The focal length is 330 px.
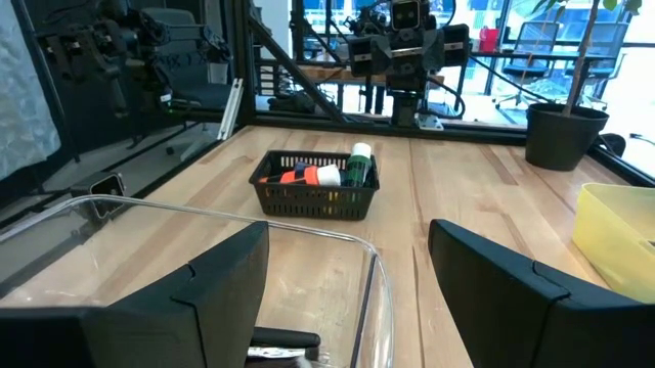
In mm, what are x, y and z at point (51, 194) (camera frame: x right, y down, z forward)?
(-1927, 78, 2313)

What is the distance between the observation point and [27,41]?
216.4 centimetres

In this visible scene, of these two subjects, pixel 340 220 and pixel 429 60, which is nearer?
pixel 340 220

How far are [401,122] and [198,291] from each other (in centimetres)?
70.5

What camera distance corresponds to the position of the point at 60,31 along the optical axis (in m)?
0.621

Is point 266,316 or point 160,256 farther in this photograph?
point 160,256

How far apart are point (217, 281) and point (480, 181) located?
0.540 metres

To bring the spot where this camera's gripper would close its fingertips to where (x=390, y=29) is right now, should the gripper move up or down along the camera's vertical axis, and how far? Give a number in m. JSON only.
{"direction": "up", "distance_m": 0.278}

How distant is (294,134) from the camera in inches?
28.79

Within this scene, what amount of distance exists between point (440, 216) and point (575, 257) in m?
0.150

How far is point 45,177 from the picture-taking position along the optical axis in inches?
92.37

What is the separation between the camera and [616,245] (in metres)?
0.320

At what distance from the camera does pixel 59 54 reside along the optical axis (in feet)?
2.096

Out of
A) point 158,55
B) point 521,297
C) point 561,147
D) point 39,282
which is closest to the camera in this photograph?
point 521,297

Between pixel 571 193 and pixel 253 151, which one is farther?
pixel 253 151

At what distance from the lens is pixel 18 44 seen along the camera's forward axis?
209.7 centimetres

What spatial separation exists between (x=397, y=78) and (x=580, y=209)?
0.408 m

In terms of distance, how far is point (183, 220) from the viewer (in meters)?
0.412

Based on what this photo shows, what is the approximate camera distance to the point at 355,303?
300 mm

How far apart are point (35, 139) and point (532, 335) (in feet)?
9.820

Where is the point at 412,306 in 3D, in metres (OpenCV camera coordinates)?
(0.078, 0.110, 0.298)

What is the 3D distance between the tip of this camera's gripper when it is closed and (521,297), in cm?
5.1

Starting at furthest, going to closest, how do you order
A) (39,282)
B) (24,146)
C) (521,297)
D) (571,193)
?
1. (24,146)
2. (571,193)
3. (39,282)
4. (521,297)

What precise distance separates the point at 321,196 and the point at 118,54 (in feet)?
1.821

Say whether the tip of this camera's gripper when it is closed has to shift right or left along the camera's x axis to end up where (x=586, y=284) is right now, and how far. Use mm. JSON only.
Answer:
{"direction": "right", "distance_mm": 42}

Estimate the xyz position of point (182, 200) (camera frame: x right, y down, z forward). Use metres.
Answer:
(-0.197, 0.024, 0.456)

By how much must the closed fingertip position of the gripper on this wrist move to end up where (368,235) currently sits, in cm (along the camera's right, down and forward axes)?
(4.0, 4.3, 28.5)
